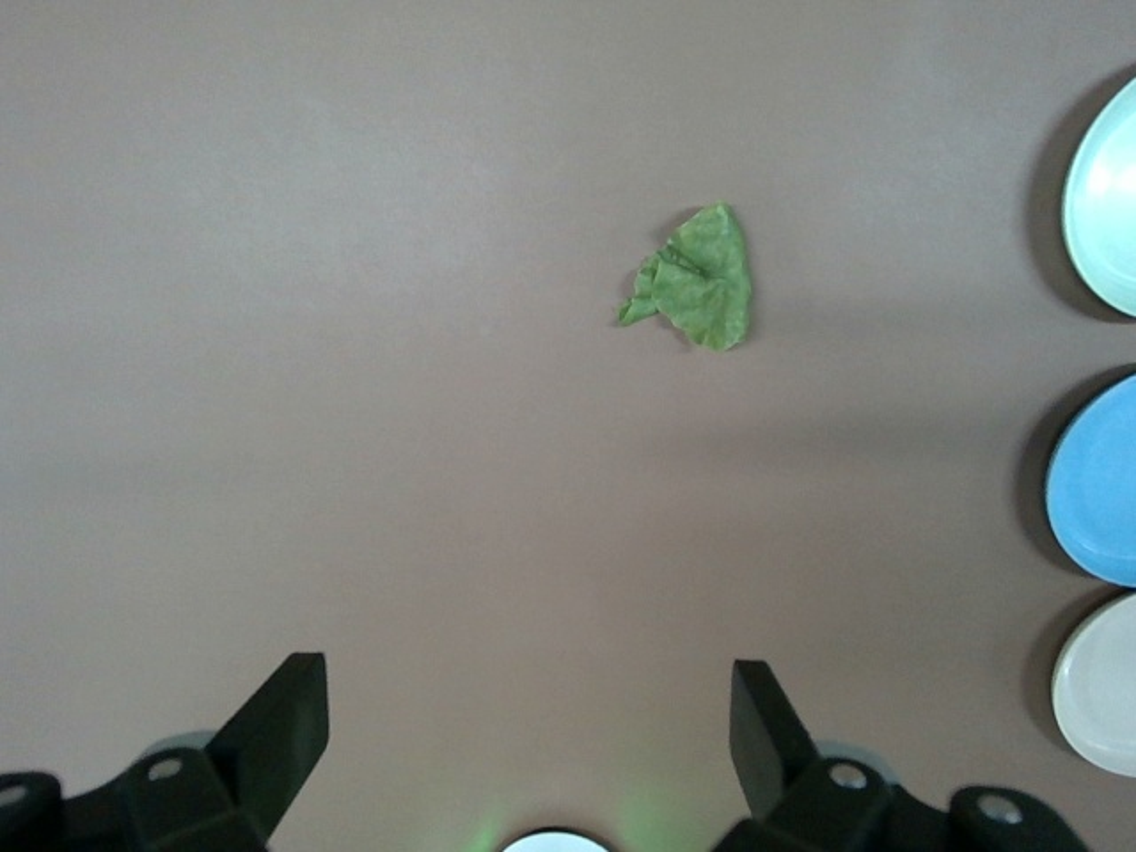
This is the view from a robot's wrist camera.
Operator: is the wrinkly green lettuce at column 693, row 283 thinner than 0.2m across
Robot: yes
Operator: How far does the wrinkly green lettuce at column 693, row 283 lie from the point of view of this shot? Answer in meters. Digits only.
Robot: 0.545
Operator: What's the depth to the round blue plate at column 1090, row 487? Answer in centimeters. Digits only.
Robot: 58.1
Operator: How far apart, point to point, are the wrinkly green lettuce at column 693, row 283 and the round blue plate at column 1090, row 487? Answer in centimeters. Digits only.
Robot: 38.5
